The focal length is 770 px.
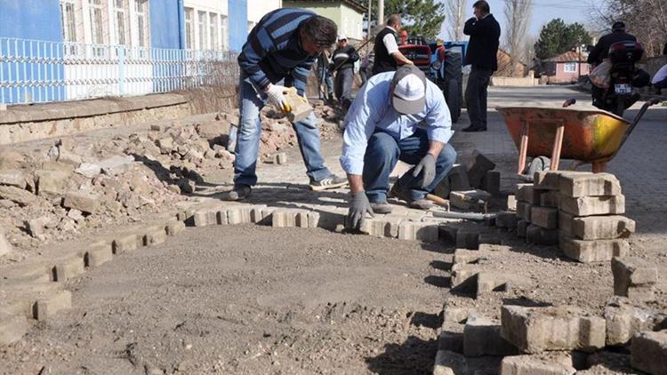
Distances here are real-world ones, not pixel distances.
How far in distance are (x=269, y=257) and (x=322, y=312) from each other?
1.13 metres

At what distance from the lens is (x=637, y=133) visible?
458 inches

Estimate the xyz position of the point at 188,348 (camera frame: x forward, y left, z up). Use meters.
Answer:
(3.24, 0.61, -0.68)

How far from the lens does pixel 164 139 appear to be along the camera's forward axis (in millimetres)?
8305

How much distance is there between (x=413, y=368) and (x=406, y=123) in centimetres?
285

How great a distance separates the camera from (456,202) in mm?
5840

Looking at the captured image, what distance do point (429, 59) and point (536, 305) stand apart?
31.8ft

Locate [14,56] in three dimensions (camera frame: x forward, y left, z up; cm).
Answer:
(918, 380, 156)

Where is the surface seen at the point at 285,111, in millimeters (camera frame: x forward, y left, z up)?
(5996, 371, 592)

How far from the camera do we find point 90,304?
3918 mm

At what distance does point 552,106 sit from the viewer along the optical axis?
6125 mm

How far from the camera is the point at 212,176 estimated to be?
25.4ft

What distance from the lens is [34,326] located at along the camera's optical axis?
363 centimetres

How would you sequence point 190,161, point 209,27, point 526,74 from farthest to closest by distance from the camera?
1. point 526,74
2. point 209,27
3. point 190,161

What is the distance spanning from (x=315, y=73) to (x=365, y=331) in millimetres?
19368

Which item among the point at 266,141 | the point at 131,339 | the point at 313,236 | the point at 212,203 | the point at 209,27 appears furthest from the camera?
the point at 209,27

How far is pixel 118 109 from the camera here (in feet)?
34.0

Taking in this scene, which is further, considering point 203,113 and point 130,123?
point 203,113

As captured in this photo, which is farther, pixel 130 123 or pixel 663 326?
pixel 130 123

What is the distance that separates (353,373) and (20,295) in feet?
6.10

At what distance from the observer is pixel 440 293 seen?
3.90 metres

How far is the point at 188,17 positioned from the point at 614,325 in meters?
17.9

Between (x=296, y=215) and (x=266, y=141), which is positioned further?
(x=266, y=141)
